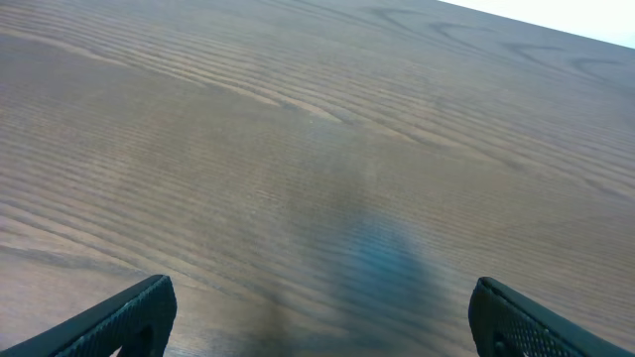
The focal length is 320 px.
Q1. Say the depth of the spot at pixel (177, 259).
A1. around 8.3 inches

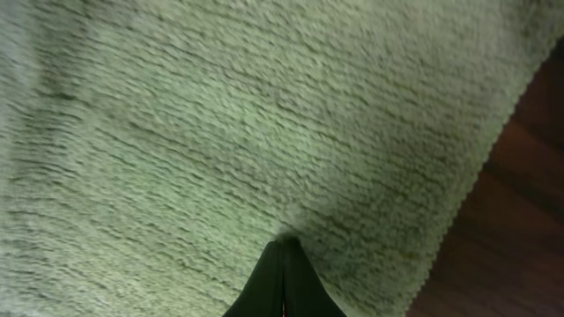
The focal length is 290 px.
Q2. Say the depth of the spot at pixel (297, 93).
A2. around 3.4 inches

